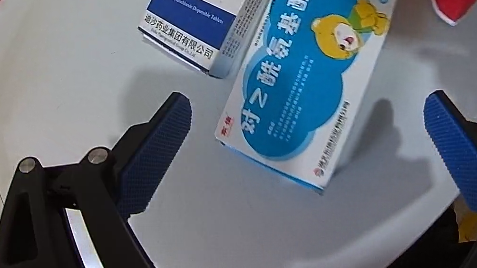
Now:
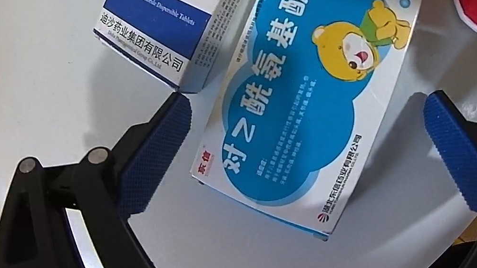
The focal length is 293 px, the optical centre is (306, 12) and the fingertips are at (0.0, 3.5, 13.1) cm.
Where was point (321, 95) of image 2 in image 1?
[317, 69]
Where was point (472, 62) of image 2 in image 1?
[446, 48]
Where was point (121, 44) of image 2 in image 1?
[162, 38]
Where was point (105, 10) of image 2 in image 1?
[149, 12]
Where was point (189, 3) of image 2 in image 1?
[218, 6]
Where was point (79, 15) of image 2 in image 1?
[122, 17]
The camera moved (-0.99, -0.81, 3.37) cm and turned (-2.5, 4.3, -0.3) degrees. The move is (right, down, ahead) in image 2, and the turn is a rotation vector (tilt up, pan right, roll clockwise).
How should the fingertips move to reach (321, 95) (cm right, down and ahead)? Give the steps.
Match in image 1: (317, 69)
Lens distortion: small
Without the rotation = (317, 69) rotated by (2.5, -4.3, 0.3) degrees = (295, 56)
Parallax in y = 56 - 95 = -39 px
Pixels from centre = 56 - 12 = 44 px
Depth = (focal length × move down - pixels from centre × move ahead) / parallax = (293 × (-0.81) - 44 × 3.37) / (-39) = (-237.33 - 148.28) / (-39) = -385.61 / (-39) = 9.9 cm
Right of the camera = (x - centre x) × depth / focal length = (321 - 306) × 9.9 / 293 = 0.5 cm
Down from the camera = (y - centre y) × depth / focal length = (95 - 12) × 9.9 / 293 = 2.8 cm
Offset = (right, down, depth) - fingertips = (0.5, 2.8, 9.9) - (0.0, 3.5, 13.1) = (0.5, -0.7, -3.2) cm
Between the fingers? maybe
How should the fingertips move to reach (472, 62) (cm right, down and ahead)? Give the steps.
Match in image 1: (446, 48)
Lens distortion: too large to triangulate
Depth by eye ≈ 11.6 cm
Right of the camera ≈ 7.5 cm
Down from the camera ≈ 2.3 cm
Offset = (right, down, depth) - fingertips = (7.5, 2.3, 11.6) - (0.0, 3.5, 13.1) = (7.5, -1.2, -1.5) cm
Between the fingers? no
